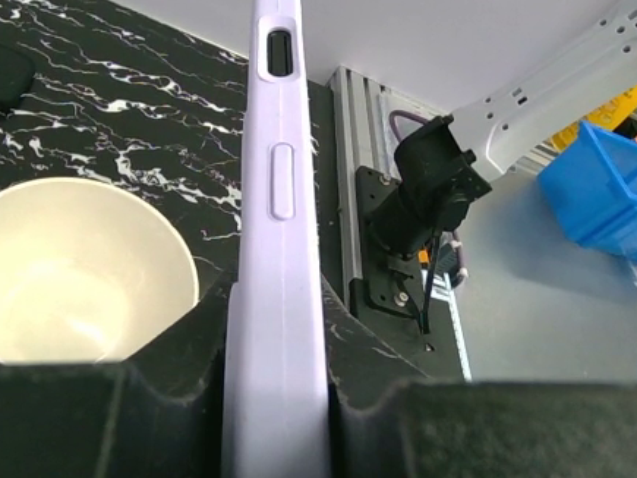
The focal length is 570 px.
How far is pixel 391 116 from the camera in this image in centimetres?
73.4

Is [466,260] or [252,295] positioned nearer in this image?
[252,295]

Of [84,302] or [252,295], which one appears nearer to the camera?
[252,295]

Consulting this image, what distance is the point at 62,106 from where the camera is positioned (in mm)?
524

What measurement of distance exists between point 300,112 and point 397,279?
1.665 feet

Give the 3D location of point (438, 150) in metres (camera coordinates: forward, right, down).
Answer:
(0.534, 0.111, -0.083)

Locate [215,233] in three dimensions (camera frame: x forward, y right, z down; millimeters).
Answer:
(529, -96, -5)

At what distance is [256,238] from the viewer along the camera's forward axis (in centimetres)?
8.6

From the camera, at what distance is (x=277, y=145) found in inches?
3.92

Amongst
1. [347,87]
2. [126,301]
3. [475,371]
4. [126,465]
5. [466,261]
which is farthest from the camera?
[347,87]

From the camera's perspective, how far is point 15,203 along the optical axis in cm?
36.8

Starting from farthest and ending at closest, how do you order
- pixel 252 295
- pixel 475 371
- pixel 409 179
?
pixel 475 371 > pixel 409 179 > pixel 252 295

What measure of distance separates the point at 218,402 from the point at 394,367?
2.6 cm

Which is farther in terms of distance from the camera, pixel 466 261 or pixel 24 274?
pixel 466 261

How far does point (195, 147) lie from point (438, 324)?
0.311m

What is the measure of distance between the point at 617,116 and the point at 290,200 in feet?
3.384

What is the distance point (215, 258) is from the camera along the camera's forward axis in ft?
1.682

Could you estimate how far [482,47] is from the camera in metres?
0.815

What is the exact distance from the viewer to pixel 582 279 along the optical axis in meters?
0.807

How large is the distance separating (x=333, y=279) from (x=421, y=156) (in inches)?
5.93

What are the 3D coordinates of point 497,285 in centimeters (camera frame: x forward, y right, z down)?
(70.1, 21.4, 5.5)

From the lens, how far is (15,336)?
37.0cm

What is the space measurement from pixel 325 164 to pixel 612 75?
1.057 ft
